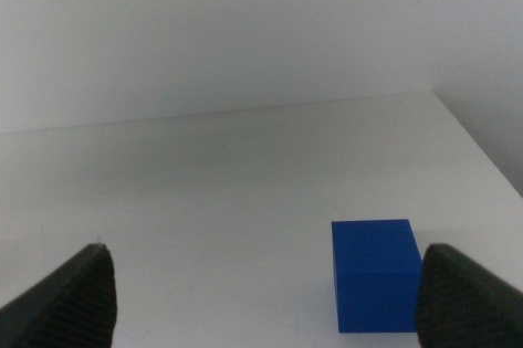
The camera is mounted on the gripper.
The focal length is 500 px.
Measured sideways from the fingers, the position of the blue cube at pixel (376, 253) is 0.075 m to the right.
The axial distance from the jaws to the blue cube at pixel (376, 253) is 0.161 m.
